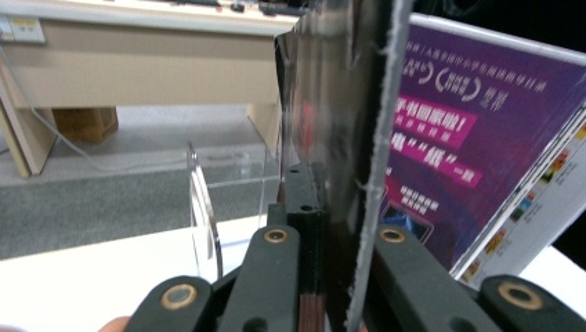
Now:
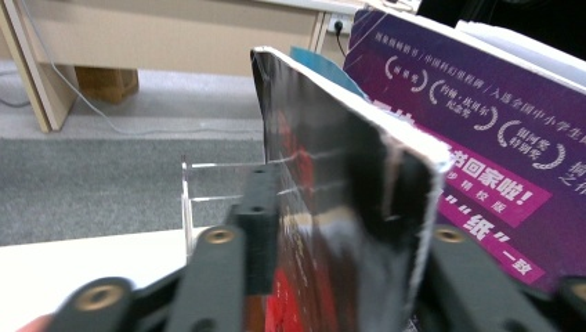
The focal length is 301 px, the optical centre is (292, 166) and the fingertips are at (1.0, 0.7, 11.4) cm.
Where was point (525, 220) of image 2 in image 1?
[465, 141]
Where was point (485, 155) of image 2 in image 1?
[430, 99]
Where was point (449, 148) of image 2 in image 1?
[404, 101]
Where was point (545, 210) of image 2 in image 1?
[475, 129]
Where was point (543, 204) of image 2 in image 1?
[473, 125]
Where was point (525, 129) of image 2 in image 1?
[453, 73]
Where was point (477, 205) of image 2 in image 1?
[430, 141]
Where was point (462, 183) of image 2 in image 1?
[417, 127]
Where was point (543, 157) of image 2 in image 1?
[467, 91]
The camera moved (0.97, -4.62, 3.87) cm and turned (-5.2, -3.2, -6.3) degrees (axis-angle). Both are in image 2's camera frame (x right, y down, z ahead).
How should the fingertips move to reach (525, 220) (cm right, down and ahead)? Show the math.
Match in image 1: (465, 141)
Lens distortion: small
Corrected for the turn = (465, 141) rotated by (5.2, 3.2, 6.3) degrees = (493, 133)
Parallax in y = 133 - 220 = -87 px
Pixels from centre = 133 - 166 = -33 px
Depth = (focal length * move down - pixels from centre * move ahead) / parallax = (301 * (-4.62) - (-33) * 3.87) / (-87) = (-1390.62 - (-127.71)) / (-87) = -1262.91 / (-87) = 14.5 cm
Right of the camera: about 11.4 cm
Down from the camera: about 2.6 cm
From the fingertips = (right, down, depth) - fingertips = (11.4, 2.6, 14.5) - (1.0, 0.7, 11.4) = (10.4, 1.9, 3.1) cm
If I closed now, would that point be between the fingertips? no
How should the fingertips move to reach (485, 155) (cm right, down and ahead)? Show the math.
Match in image 1: (430, 99)
Lens distortion: small
Corrected for the turn = (430, 99) rotated by (5.2, 3.2, 6.3) degrees = (463, 85)
Parallax in y = 85 - 155 = -70 px
Pixels from centre = 85 - 166 = -81 px
Depth = (focal length * move down - pixels from centre * move ahead) / parallax = (301 * (-4.62) - (-81) * 3.87) / (-70) = (-1390.62 - (-313.47)) / (-70) = -1077.15 / (-70) = 15.4 cm
Right of the camera = (x - centre x) * depth / focal length = (485 - 292) * 15.4 / 301 = 9.9 cm
Down from the camera = (y - centre y) * depth / focal length = (155 - 166) * 15.4 / 301 = -0.6 cm
From the fingertips = (right, down, depth) - fingertips = (9.9, -0.6, 15.4) - (1.0, 0.7, 11.4) = (8.9, -1.3, 4.0) cm
If I closed now, would that point be between the fingertips? no
